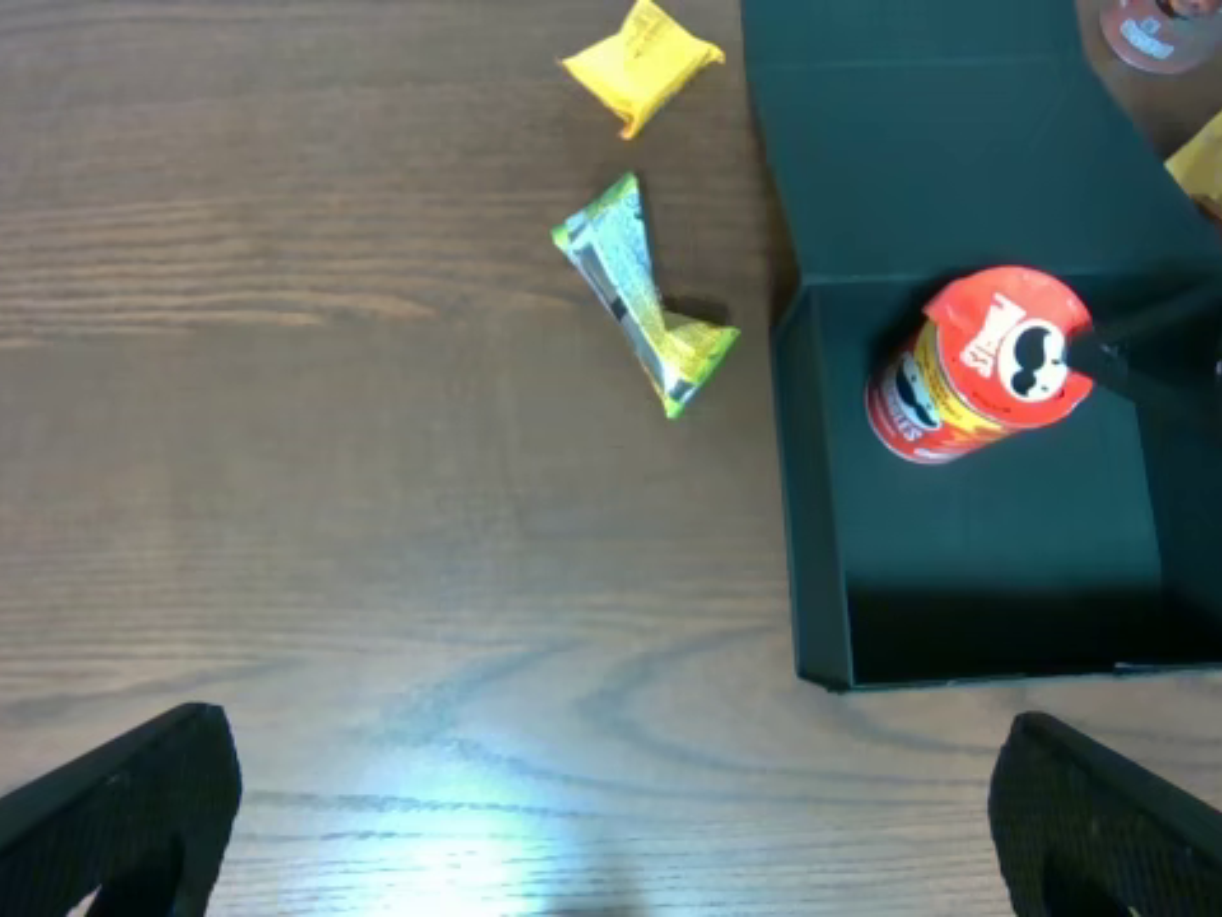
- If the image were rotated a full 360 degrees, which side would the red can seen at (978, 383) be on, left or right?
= right
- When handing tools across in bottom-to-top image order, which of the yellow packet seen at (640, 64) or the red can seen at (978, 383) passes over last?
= the yellow packet
